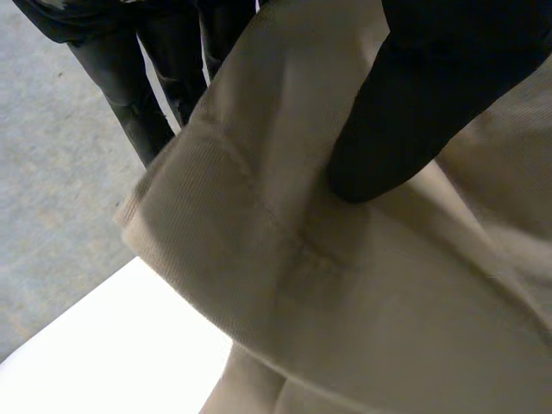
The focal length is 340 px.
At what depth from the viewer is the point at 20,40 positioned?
504 millimetres

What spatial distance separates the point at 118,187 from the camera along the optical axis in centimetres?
61.2

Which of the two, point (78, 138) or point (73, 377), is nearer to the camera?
point (73, 377)

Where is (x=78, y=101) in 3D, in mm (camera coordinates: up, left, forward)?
(179, 327, 554)

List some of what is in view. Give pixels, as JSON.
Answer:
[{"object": "shorts", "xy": [258, 260]}]

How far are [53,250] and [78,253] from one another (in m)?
0.039

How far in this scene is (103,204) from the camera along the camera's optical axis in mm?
608

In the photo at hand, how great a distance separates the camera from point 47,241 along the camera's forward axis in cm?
58.7

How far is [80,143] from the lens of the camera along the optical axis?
1.871 feet

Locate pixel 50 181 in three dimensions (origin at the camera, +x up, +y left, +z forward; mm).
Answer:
(48, 382, 566)

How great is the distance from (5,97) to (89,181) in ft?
0.553

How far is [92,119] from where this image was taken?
56.9cm

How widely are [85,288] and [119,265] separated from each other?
0.072m

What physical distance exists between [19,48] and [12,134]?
129 millimetres

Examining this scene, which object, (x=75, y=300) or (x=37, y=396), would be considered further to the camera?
(x=75, y=300)

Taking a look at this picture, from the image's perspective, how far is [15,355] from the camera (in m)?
0.588

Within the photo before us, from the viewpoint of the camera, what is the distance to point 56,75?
0.533 m
